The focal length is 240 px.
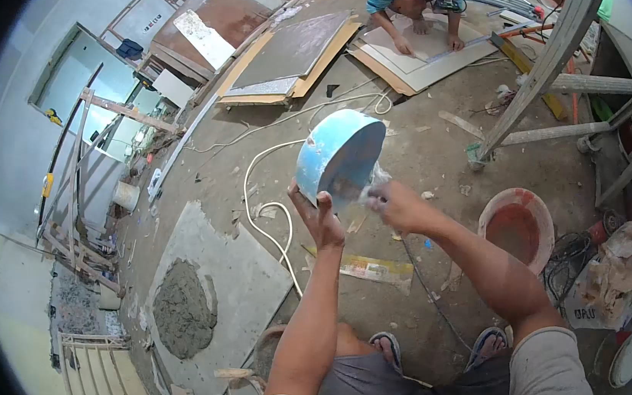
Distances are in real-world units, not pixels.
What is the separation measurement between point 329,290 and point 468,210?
58.0cm

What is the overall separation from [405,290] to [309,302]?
1.525ft

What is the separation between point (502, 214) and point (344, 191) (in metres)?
0.506

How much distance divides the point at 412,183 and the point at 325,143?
1.953ft

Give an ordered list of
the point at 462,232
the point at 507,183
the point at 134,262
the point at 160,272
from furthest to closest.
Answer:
the point at 134,262 > the point at 160,272 > the point at 507,183 > the point at 462,232

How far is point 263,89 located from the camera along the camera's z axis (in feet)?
4.474

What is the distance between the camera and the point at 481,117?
733mm

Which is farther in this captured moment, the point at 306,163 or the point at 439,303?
the point at 439,303

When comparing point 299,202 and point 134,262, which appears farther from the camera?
point 134,262

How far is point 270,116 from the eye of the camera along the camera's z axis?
53.63 inches

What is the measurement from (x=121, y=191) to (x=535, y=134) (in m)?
3.577

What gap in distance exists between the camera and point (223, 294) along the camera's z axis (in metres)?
0.992

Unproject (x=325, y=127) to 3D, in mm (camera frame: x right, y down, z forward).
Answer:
(12, -93, 304)

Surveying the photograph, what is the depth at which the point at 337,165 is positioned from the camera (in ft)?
1.357

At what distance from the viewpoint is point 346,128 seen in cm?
29.3

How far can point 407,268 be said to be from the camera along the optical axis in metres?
0.693

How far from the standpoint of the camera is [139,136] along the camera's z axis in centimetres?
347.5

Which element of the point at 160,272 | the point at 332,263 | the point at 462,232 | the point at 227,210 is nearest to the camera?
the point at 462,232

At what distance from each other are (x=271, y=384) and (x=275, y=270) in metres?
0.655

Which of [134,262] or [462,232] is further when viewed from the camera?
[134,262]

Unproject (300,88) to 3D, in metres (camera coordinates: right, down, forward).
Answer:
(-0.094, -0.597, 1.192)

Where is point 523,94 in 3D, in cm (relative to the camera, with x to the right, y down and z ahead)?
(34.4, -17.8, 25.0)

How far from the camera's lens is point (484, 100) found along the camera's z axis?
0.751 m
